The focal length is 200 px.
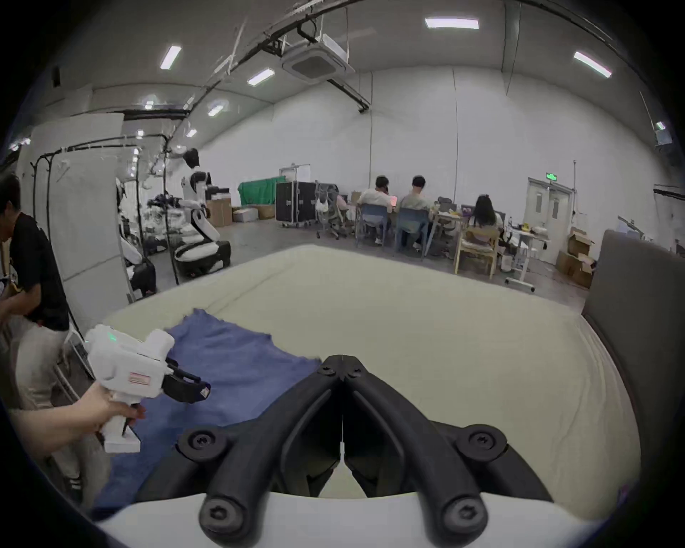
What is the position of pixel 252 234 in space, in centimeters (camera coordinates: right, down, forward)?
(-226.5, -99.7, 477.5)

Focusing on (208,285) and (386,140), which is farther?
(386,140)

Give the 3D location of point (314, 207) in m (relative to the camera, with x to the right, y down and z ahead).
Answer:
(-0.835, -1.988, 5.806)

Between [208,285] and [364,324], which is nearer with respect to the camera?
[364,324]

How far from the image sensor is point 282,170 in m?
7.597

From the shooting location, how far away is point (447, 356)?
0.478m

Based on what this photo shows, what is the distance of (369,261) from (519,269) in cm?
340.0

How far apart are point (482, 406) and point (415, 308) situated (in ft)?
1.451

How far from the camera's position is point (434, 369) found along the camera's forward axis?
44.1 centimetres

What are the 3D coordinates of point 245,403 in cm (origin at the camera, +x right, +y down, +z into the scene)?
(-19.6, 26.4, 33.1)

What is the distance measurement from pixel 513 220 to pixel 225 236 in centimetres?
766.7

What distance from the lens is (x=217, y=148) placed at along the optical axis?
24.736 ft

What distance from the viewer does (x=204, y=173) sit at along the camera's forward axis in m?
1.750

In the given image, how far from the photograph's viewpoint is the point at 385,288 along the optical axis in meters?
0.881

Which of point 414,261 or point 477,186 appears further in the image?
point 477,186

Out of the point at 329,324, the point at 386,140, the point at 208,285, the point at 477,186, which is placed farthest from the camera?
the point at 386,140

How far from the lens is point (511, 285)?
2.224 meters

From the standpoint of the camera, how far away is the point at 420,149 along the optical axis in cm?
479.7

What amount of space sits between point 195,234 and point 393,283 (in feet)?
10.664

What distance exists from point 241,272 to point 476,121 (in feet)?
21.163

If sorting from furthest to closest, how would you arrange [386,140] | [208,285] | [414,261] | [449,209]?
[386,140] → [449,209] → [414,261] → [208,285]

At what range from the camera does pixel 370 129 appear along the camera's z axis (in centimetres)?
530.9

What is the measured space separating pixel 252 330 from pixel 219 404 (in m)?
0.264
